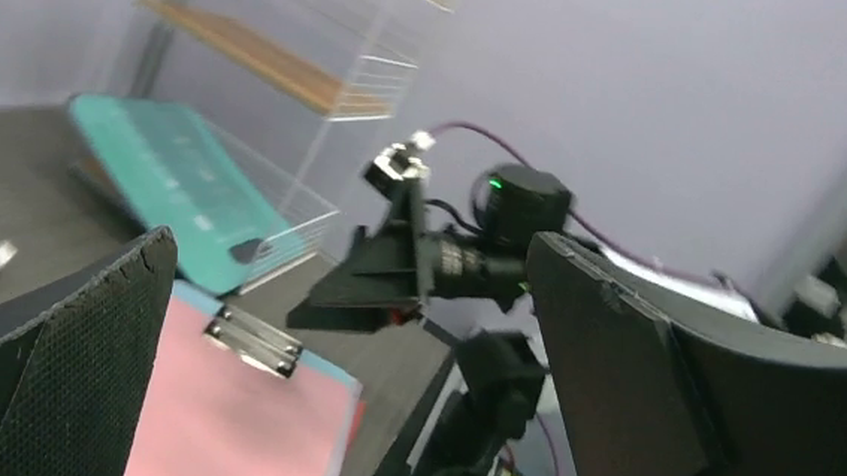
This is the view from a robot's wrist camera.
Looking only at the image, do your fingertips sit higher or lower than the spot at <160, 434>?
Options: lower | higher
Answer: higher
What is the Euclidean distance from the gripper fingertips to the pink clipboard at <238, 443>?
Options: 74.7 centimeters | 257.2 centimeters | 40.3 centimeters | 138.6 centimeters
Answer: 40.3 centimeters
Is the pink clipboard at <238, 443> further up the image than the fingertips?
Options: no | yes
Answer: no
